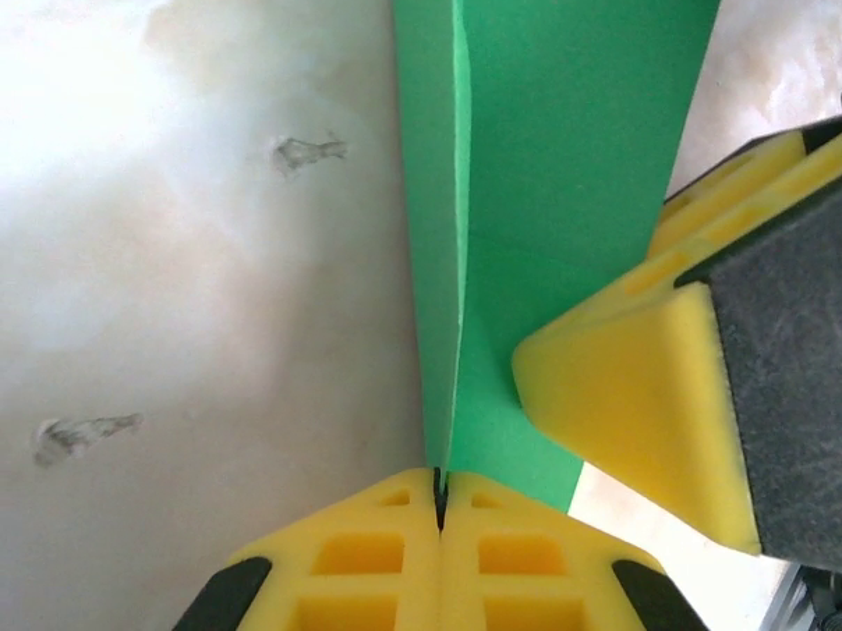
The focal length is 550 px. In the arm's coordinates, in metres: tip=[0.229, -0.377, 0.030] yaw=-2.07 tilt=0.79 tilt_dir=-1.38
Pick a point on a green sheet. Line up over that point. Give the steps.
Green sheet: at (587, 49)
Where the gripper would land: (395, 480)
Error right in the image ≈ 0.027 m
Error up in the image ≈ 0.083 m
Image right, in the arm's axes = (cos(yaw), sin(yaw)) = (cos(-2.07), sin(-2.07)) = (-0.479, -0.878)
Image up, in the arm's axes = (-sin(yaw), cos(yaw)) = (0.878, -0.479)
Move = error right × image right + error up × image up = 0.027 × (-0.479, -0.878) + 0.083 × (0.878, -0.479) = (0.060, -0.063) m
New position = tip + move = (0.229, -0.377) + (0.060, -0.063) = (0.289, -0.440) m
Distance to move = √(0.060² + (-0.063)²) = 0.087 m
Lined up to begin with (within 0.02 m)? 0.087 ≥ 0.02, so no
